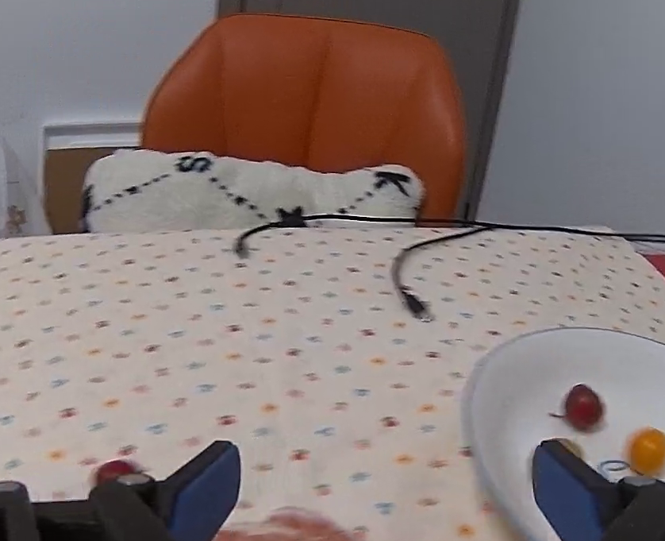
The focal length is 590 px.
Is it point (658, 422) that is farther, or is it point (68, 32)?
point (68, 32)

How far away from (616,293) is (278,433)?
33.1 cm

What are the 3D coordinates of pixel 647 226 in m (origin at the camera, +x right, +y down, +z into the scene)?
(0.662, -0.103, 1.122)

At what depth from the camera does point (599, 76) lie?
4.137 feet

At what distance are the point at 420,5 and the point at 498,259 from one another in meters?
1.303

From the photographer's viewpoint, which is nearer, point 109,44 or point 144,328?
point 144,328

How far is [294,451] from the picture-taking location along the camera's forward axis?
0.283m

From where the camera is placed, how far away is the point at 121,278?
417 millimetres

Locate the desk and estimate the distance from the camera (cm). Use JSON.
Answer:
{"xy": [78, 337], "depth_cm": 34.8}

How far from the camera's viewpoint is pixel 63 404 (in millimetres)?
294

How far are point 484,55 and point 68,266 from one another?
5.080ft

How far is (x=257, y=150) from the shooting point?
869 millimetres

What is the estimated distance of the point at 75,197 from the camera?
1511 millimetres

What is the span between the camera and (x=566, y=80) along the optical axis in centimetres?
139.4

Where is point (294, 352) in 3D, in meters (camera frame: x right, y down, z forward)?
(-0.023, 0.049, 0.357)

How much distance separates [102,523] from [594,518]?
3.49 inches

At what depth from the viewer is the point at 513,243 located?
0.537 meters

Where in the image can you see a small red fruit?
(114,469)

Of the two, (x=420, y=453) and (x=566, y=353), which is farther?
(x=566, y=353)
